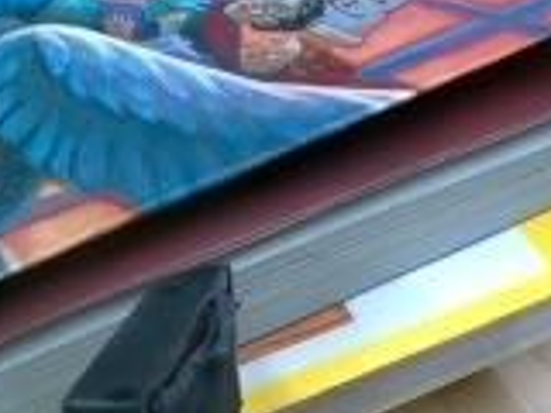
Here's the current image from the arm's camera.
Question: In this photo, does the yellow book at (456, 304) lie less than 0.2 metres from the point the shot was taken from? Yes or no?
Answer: Yes

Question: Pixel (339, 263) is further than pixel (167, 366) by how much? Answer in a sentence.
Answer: The extra depth of pixel (339, 263) over pixel (167, 366) is 0.064 metres.

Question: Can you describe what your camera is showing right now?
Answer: I see a stack of thick books close up, resting on what looks like a light wooden surface. The top one has a colorful illustrated cover with a large blue feathered wing and a dark red inner side, and a book with a yellow and white cover lies beneath. A black gripper finger shows at the bottom of the view.

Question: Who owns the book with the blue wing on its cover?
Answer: I can't tell who owns it from what I see.

